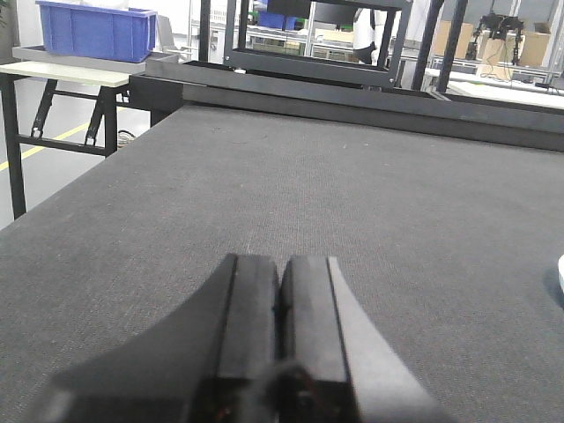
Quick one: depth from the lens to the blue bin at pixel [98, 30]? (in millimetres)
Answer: The blue bin at pixel [98, 30] sits about 1415 mm away.
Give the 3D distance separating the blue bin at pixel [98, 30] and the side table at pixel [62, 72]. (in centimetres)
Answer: Roughly 20 cm.
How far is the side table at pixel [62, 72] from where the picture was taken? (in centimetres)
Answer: Estimated at 133 cm.
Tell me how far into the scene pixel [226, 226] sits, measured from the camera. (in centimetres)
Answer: Pixel [226, 226] sits about 46 cm away.
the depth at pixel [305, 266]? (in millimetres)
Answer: The depth is 108 mm.
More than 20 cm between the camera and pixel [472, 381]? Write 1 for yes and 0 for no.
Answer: 1
